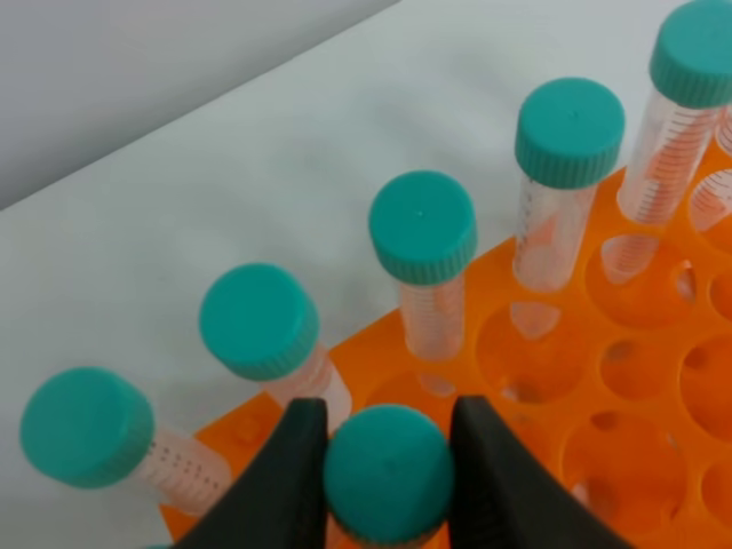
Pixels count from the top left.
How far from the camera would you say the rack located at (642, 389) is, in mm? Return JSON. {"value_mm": 178}
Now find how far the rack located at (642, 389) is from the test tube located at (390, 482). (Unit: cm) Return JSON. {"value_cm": 9.7}
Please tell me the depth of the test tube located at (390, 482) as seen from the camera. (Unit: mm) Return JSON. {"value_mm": 106}
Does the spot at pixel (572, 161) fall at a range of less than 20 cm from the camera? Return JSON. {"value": true}
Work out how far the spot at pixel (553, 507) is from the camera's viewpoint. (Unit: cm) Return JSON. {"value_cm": 8.6}
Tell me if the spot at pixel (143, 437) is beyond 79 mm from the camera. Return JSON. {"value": true}
